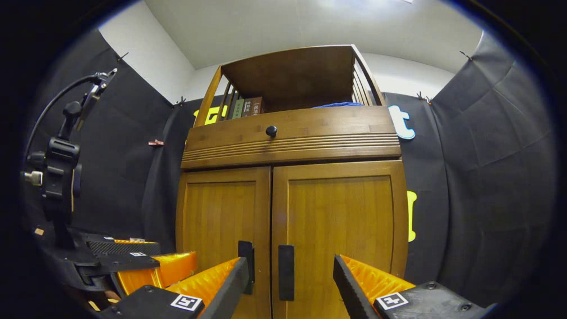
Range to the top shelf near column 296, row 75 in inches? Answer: approximately 28.9 in
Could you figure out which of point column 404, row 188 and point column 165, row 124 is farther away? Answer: point column 165, row 124
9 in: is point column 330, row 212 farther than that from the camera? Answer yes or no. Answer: yes
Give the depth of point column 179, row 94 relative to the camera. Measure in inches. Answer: approximately 65.0 in
